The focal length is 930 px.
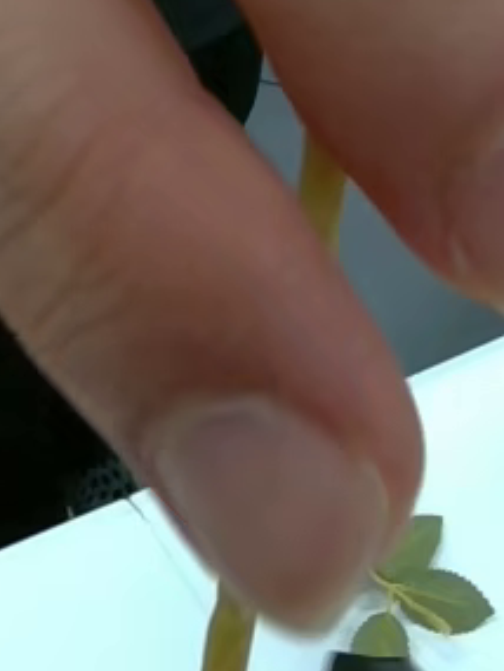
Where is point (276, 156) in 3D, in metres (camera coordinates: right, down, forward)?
(0.058, -0.428, 2.191)

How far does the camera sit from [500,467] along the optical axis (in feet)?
1.772

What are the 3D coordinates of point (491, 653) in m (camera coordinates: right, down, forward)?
(0.108, 0.144, 0.456)

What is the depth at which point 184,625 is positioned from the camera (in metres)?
0.441

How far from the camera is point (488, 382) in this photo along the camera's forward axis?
1.931 ft

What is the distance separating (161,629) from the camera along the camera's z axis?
0.437 metres

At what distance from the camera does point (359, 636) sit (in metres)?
0.433

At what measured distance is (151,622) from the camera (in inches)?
17.30

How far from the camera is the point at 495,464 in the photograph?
0.541 m

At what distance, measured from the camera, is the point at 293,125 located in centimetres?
231.1

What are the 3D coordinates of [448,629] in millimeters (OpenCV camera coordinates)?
(89, 134, 457)

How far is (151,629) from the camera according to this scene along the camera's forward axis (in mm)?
436
